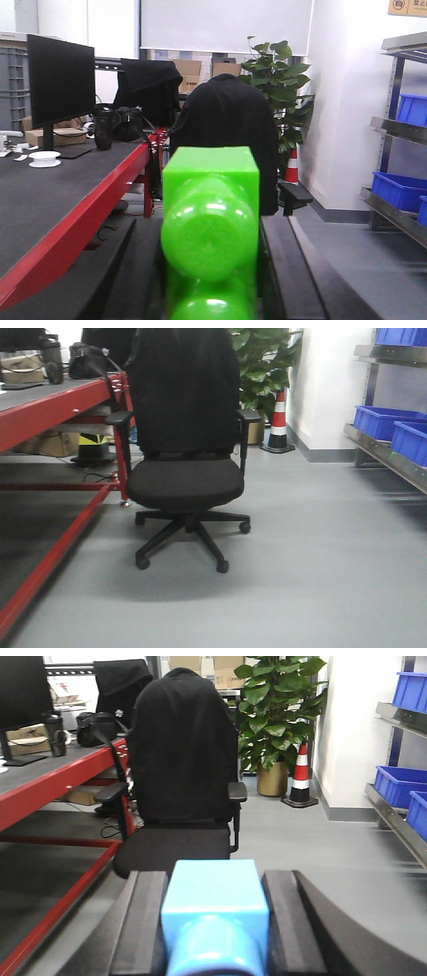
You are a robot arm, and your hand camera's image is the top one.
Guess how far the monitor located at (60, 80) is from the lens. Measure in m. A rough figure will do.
1.29
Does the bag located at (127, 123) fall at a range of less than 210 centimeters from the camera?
yes
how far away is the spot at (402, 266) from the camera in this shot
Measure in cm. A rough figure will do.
206
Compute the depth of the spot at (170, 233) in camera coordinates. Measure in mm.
84
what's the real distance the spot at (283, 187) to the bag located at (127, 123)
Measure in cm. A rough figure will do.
84
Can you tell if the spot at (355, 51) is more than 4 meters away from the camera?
no
